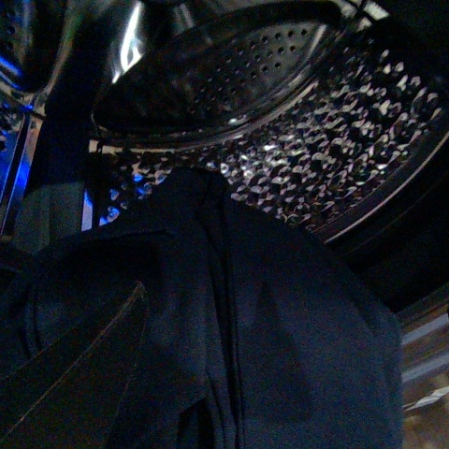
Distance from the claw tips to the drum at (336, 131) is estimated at 16.6 in.
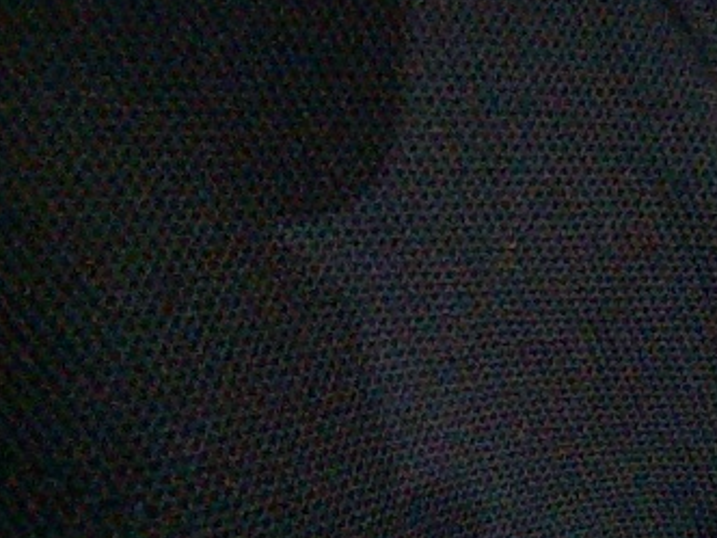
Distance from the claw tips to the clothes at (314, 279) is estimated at 1.7 in.
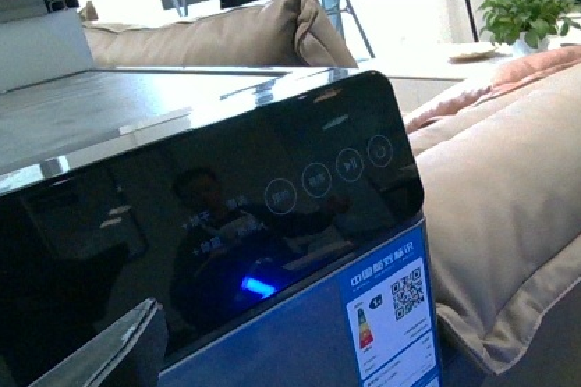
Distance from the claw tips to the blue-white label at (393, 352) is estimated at 10.0 in.
